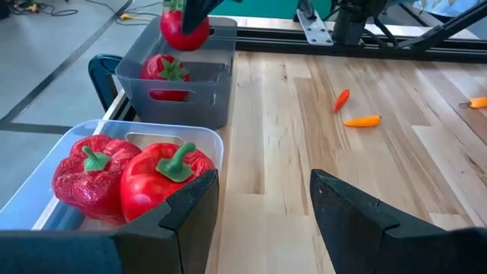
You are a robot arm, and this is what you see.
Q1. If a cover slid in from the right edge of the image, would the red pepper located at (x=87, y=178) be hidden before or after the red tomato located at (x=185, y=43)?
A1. After

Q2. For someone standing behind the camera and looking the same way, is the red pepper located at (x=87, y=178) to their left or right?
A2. Left

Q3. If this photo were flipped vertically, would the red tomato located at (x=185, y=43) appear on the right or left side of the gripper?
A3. Left

